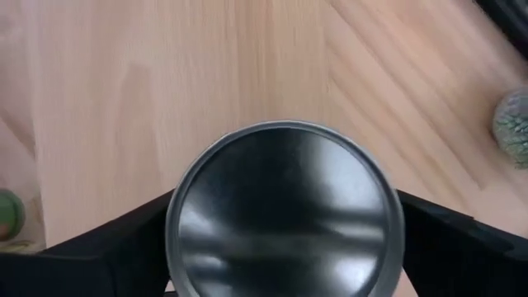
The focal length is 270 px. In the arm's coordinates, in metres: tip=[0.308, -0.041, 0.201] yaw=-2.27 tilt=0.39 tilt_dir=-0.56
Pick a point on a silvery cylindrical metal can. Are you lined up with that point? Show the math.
Silvery cylindrical metal can: pixel (284, 209)
Spot straight below the gripper: (288, 196)
Offset right in the image ≈ -0.003 m
Offset up in the image ≈ 0.000 m
Image right, in the arm's axes = (cos(yaw), sin(yaw)) = (cos(-2.27), sin(-2.27)) = (-0.644, -0.765)
Image up, in the arm's axes = (-sin(yaw), cos(yaw)) = (0.765, -0.644)
Move = offset right · image right + offset up · image up = -0.003 · (-0.644, -0.765) + 0.000 · (0.765, -0.644) = (0.002, 0.002) m
New position = tip + move = (0.308, -0.041) + (0.002, 0.002) = (0.310, -0.039) m
Length of the move = √(0.002² + 0.002²) = 0.003 m
Lined up (within 0.02 m)? 0.003 < 0.02, so yes
